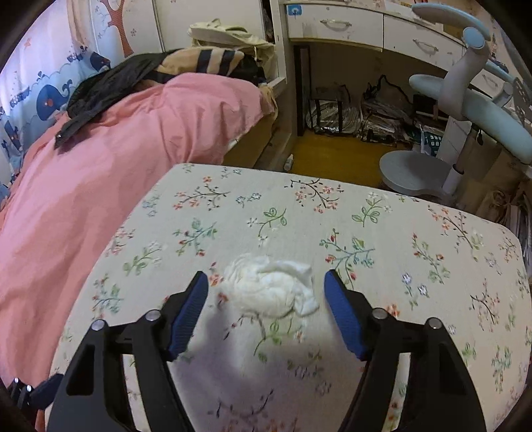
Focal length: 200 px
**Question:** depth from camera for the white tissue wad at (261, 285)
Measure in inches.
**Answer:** 5.6 inches

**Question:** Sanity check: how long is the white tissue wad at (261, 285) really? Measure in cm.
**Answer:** 6.7 centimeters

